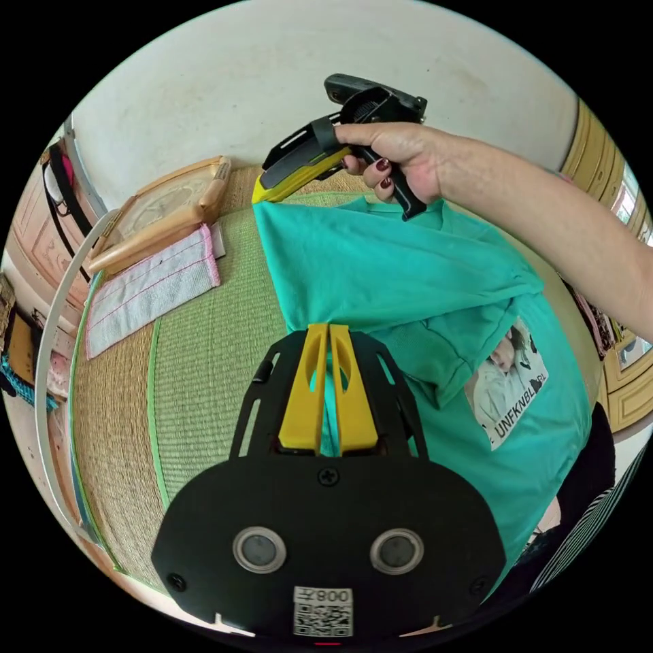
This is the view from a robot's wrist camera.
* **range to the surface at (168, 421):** 22.6 cm
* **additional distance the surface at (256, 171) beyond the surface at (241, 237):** 17.6 cm
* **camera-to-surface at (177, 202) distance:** 42.3 cm
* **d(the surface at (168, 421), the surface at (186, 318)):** 18.9 cm
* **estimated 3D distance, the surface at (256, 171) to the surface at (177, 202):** 33.6 cm
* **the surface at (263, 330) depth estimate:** 30.6 cm
